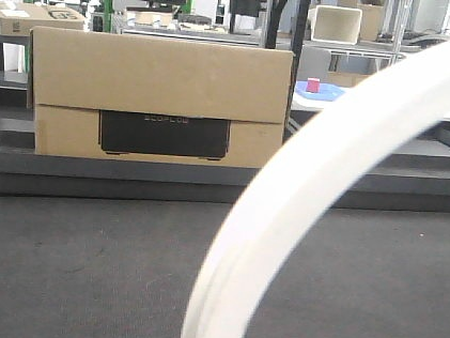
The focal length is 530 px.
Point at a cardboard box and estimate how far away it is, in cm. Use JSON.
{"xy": [143, 98], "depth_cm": 93.7}
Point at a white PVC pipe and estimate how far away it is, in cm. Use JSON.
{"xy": [402, 101], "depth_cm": 8.6}
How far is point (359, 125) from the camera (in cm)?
8.7
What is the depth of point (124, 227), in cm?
89.3
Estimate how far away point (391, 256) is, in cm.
90.0
